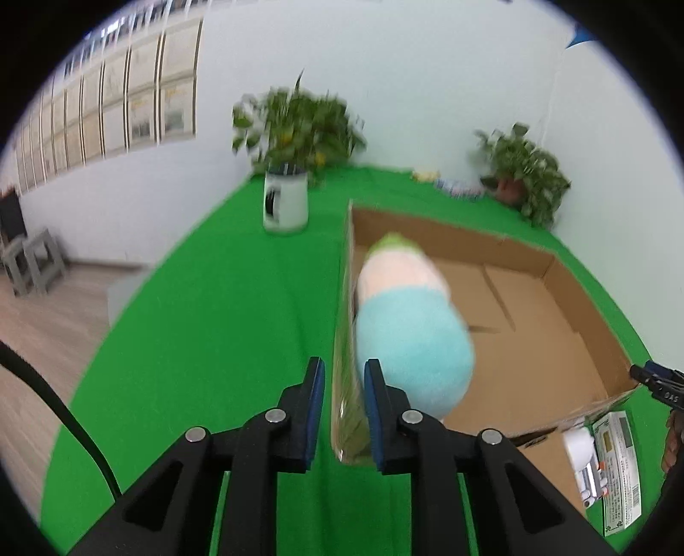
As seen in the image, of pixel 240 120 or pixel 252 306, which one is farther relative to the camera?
pixel 240 120

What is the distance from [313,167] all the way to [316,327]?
65.3cm

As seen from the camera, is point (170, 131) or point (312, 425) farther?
point (170, 131)

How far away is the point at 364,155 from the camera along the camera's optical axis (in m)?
0.988

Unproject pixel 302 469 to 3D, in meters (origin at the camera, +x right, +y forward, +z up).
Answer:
(-0.012, 0.065, -0.051)

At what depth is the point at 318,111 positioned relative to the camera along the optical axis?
2.332ft

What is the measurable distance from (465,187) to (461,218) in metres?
0.300

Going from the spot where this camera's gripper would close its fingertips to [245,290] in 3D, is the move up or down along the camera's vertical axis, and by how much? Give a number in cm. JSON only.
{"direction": "up", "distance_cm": 4.2}

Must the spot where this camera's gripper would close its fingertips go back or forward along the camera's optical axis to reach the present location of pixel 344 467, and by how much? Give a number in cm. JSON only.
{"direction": "forward", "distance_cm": 5.3}

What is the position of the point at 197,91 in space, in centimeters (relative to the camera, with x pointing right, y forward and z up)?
(-64.2, 75.1, 89.3)

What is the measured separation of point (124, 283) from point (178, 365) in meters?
1.644

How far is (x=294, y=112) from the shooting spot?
28.28 inches

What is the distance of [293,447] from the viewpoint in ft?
0.222

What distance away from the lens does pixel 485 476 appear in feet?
0.165

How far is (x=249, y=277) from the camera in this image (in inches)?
14.17

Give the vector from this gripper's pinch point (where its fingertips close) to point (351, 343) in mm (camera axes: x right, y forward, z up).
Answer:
(5, 54, 1)

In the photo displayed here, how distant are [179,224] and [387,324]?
4.617ft

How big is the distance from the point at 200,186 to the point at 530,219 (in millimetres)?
1461

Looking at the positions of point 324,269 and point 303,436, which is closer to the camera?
point 303,436

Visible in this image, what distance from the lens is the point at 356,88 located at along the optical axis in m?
0.797

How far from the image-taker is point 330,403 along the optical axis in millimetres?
230

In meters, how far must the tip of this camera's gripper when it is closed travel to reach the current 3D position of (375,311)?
0.074

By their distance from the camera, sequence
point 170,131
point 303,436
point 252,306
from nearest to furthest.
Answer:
point 303,436, point 252,306, point 170,131

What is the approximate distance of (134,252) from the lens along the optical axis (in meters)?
1.277

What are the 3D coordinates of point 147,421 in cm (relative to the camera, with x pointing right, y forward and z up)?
(-18.8, 17.7, -12.1)

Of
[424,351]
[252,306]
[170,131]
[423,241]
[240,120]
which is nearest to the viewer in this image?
[424,351]

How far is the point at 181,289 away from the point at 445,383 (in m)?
0.348
